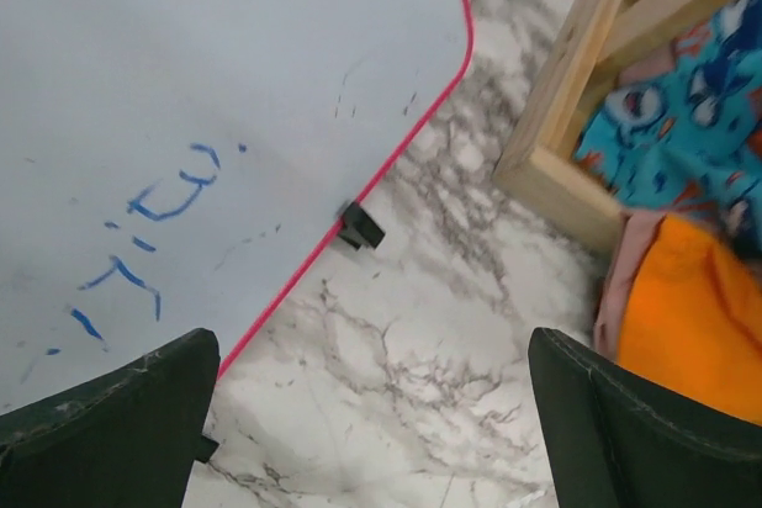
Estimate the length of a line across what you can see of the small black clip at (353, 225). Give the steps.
True size ≈ 2.9 cm
Edges: (341, 213), (375, 247)
Apparent size = √((375 - 341)² + (247 - 213)²) = 48 px
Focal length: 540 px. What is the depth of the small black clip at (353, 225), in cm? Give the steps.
Depth = focal length × true size / apparent size = 540 × 2.9 / 48 = 32.6 cm
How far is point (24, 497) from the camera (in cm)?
7.1
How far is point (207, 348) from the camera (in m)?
0.139
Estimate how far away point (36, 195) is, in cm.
19.1
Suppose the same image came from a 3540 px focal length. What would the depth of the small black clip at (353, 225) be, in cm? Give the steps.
Depth = focal length × true size / apparent size = 3540 × 2.9 / 48 = 213.9 cm
